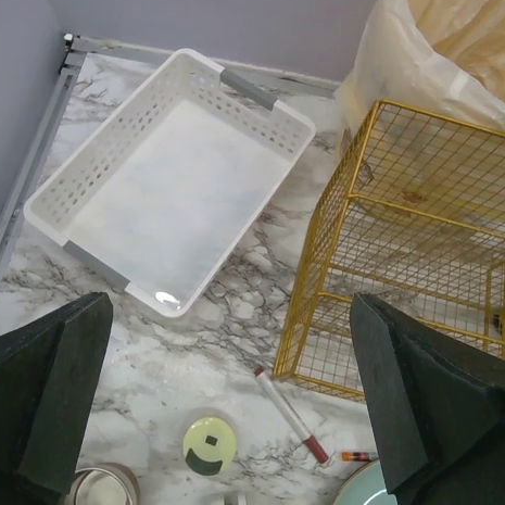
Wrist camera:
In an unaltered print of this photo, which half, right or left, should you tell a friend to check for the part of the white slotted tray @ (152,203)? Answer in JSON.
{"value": "left"}
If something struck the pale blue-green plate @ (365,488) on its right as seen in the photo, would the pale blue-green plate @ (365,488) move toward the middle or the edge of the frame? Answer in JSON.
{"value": "the middle"}
